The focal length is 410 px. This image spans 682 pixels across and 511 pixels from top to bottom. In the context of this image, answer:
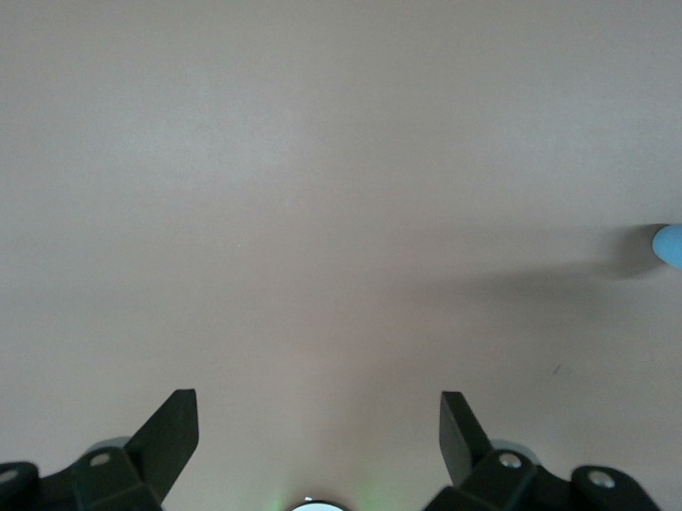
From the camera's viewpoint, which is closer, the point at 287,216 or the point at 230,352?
the point at 287,216

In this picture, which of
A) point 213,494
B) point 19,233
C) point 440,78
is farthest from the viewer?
point 213,494

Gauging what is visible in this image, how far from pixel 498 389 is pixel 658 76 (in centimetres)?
50.1

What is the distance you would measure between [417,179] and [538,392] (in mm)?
388

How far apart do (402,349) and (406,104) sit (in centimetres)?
36.3

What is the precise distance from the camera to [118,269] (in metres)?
0.63

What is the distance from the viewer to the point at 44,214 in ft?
2.01

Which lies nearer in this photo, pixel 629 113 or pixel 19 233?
pixel 629 113

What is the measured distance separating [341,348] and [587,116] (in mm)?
489

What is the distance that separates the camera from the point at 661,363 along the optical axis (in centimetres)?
63.8

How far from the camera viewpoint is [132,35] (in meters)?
0.56

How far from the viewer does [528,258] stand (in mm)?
612

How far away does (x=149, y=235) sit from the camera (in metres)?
0.62

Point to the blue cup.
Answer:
[670, 245]

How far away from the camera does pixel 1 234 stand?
620 millimetres

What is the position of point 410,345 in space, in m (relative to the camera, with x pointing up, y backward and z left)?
(-0.132, -0.640, -0.103)

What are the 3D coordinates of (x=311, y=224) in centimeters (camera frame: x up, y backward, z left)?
(5.3, -60.8, 4.8)

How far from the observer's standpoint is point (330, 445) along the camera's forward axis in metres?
0.67
